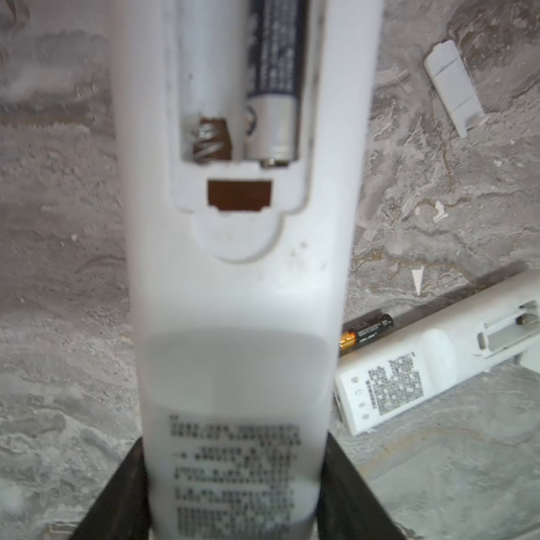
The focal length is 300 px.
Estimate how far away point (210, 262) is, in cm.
5.9
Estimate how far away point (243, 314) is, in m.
0.063
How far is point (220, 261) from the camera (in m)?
0.059
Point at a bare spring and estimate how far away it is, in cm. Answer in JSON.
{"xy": [210, 140], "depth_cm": 5.5}
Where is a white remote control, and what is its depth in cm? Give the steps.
Position in the image: (238, 289)
Edge pixels: (128, 270), (348, 270)
Size in pixels = 348 - 128 = 220 px
Real size ≈ 4.5 cm
Depth = focal length * real size / size in pixels = 300 * 4.5 / 220 = 6.1 cm
